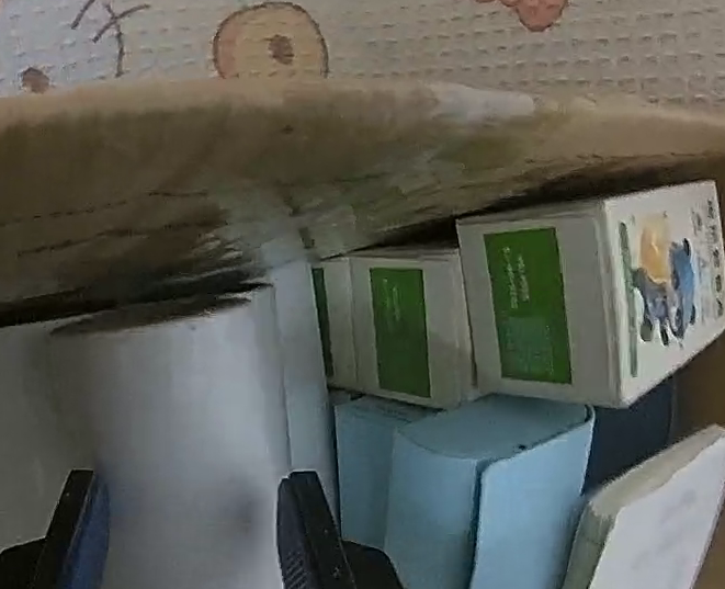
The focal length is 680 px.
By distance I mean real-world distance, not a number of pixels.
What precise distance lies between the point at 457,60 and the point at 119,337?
22.0 centimetres

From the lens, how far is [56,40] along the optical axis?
0.222 meters

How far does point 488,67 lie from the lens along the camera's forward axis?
277 mm

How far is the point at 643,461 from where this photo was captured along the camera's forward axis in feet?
0.616

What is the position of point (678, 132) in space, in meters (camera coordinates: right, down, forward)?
(0.071, -0.035, 0.135)

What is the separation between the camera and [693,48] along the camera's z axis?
0.208m

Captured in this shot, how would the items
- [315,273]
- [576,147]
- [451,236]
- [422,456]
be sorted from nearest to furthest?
[576,147] → [422,456] → [451,236] → [315,273]

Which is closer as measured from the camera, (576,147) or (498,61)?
(576,147)

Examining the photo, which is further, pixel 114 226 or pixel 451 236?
pixel 451 236

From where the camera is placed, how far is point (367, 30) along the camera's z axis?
300 millimetres

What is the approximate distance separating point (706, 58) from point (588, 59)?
52 mm

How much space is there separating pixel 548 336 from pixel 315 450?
0.087 metres

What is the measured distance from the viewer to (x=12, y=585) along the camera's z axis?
0.079 meters

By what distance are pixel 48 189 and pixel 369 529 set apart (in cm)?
16.9

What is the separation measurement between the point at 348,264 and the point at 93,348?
0.355ft

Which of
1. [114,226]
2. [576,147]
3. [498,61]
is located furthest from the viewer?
[498,61]

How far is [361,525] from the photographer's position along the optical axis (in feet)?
0.681

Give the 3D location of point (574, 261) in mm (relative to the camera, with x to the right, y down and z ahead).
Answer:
(51, -8, 155)

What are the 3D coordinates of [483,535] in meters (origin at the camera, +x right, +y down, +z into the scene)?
(0.031, 0.057, 0.155)

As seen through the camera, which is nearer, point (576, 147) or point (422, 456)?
point (576, 147)

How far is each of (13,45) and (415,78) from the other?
0.174 metres

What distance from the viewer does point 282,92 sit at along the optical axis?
6.3cm

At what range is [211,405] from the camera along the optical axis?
12.2 cm
